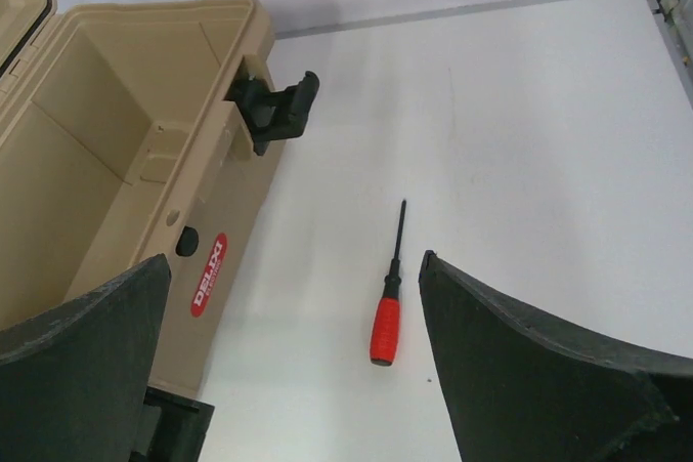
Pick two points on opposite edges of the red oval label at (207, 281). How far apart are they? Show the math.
True size ~ 7.8 cm
Edges: (194, 317), (225, 234)
Size in the image = sqrt((225 - 194)**2 + (317 - 234)**2) = 89 px
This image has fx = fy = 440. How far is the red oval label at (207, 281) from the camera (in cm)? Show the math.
Depth = focal length * true size / size in the image = 440 * 7.8 / 89 = 38.6 cm
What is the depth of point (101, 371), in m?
0.099
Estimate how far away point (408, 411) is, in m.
0.361
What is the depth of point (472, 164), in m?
0.456
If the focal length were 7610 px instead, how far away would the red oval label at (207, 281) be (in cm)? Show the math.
Depth = focal length * true size / size in the image = 7610 * 7.8 / 89 = 666.9 cm
